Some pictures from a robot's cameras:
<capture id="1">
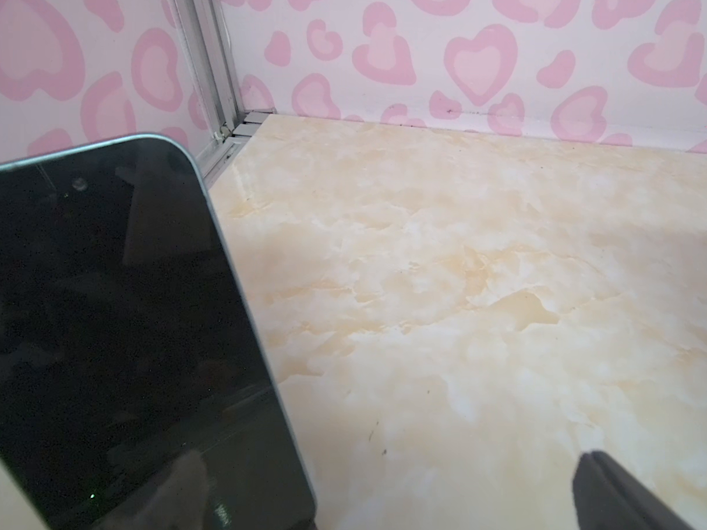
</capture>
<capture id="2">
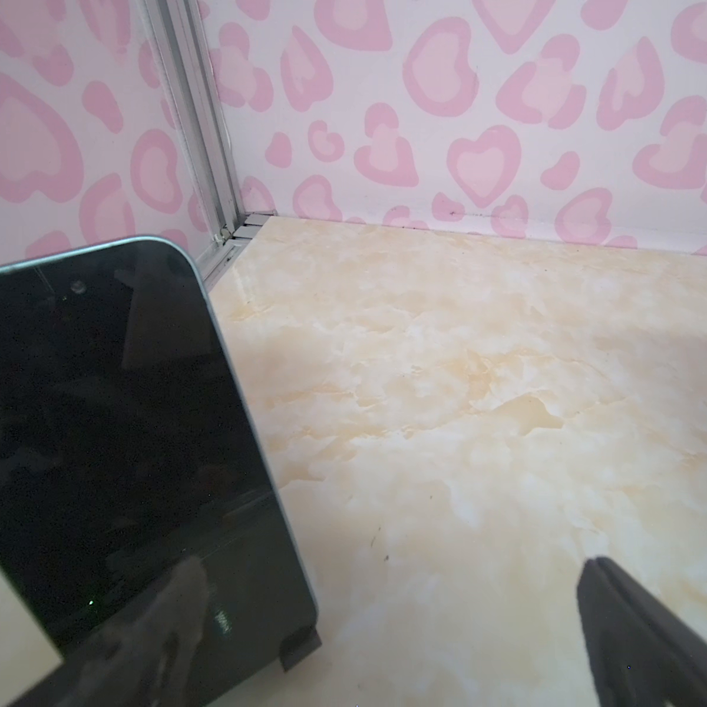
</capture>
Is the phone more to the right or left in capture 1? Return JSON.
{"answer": "left"}
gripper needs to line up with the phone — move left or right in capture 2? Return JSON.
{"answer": "left"}
